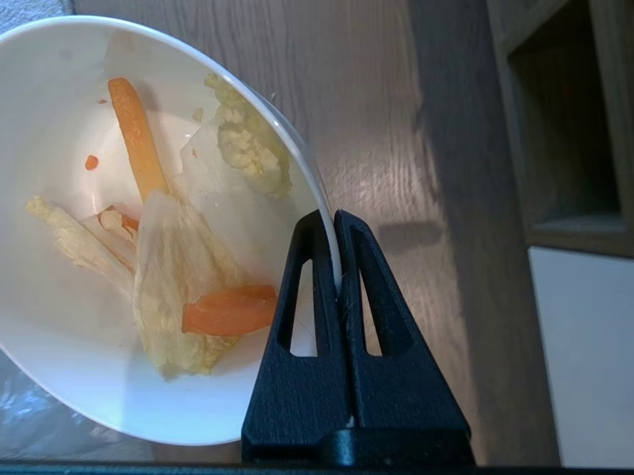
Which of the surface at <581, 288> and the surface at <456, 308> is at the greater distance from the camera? the surface at <456, 308>
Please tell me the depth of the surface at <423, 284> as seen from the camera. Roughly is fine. 55 cm
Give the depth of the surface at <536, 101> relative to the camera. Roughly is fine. 41 cm
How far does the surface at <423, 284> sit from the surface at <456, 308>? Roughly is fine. 5 cm
